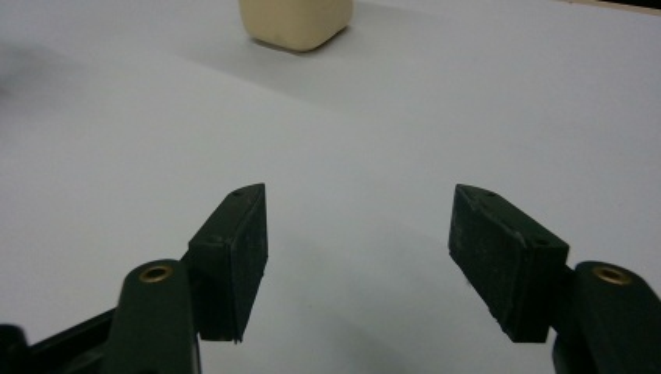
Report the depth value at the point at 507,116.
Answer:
around 22.5 centimeters
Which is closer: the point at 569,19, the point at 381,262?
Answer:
the point at 381,262
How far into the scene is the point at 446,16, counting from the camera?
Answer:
around 33.1 centimeters
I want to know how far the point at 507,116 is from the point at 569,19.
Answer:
around 17.4 centimeters
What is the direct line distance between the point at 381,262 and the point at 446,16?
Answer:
around 28.2 centimeters
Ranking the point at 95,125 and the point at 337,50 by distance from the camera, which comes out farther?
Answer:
the point at 337,50
